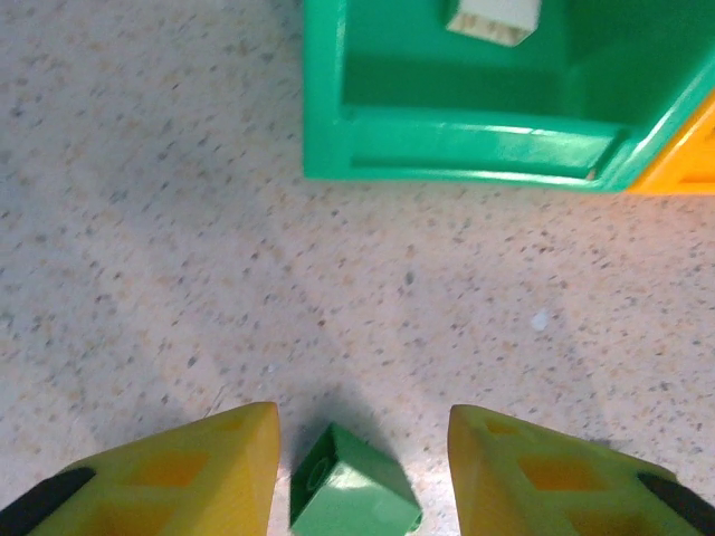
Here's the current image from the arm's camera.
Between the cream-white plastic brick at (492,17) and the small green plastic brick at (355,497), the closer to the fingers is the small green plastic brick.
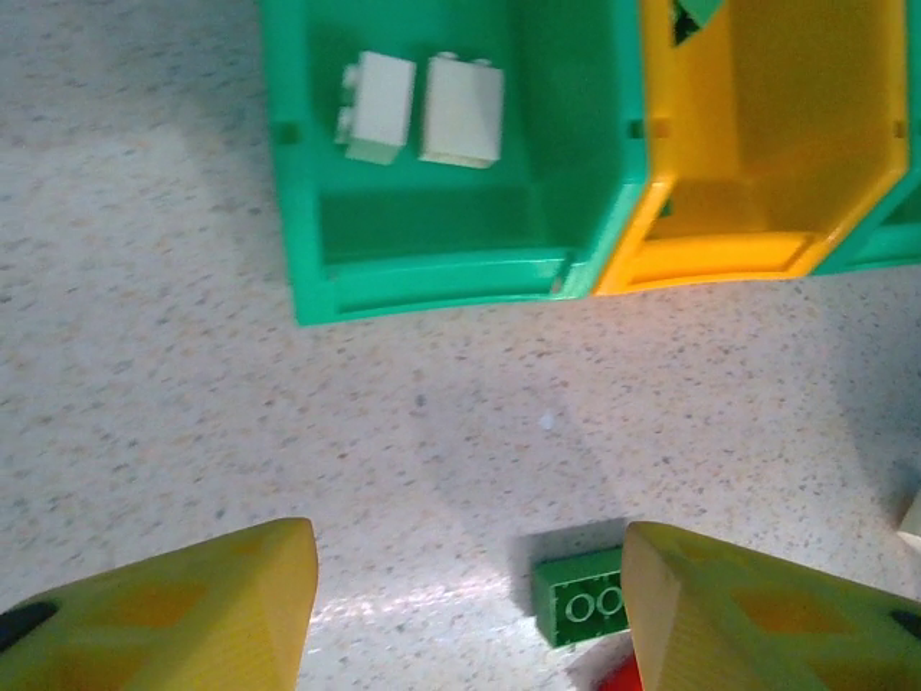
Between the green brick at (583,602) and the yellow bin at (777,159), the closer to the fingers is the green brick.
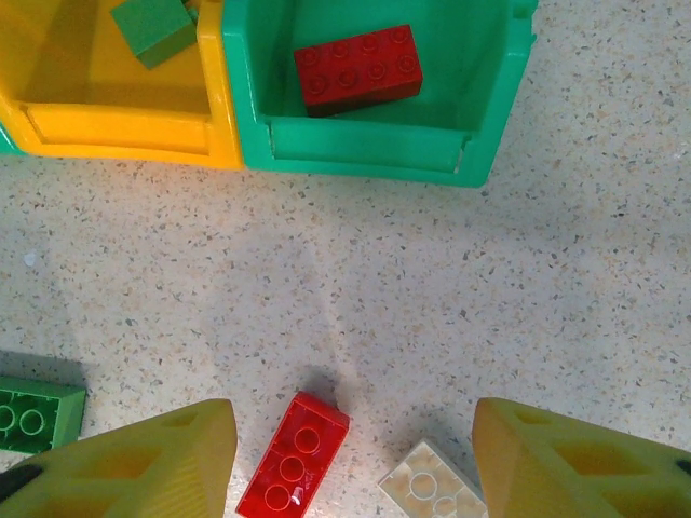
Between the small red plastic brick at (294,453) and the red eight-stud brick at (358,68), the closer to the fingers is the small red plastic brick.
